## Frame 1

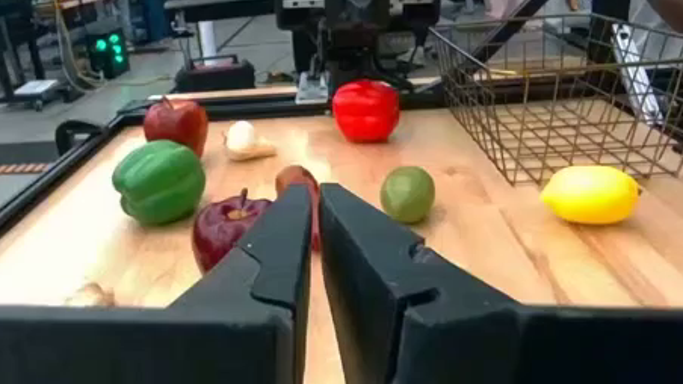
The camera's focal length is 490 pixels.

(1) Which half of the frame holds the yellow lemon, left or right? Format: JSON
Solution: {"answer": "right"}
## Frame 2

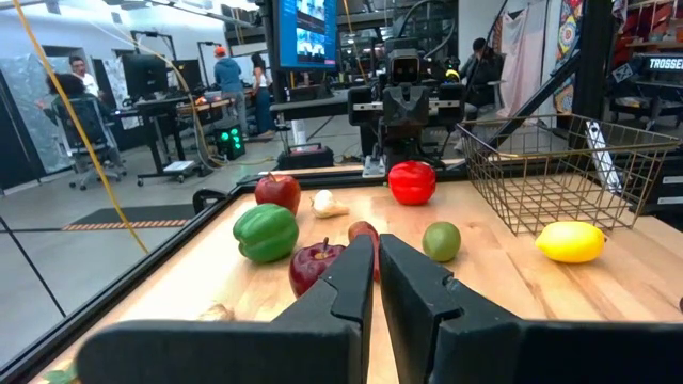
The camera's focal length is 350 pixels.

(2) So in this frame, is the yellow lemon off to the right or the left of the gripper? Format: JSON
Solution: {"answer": "right"}
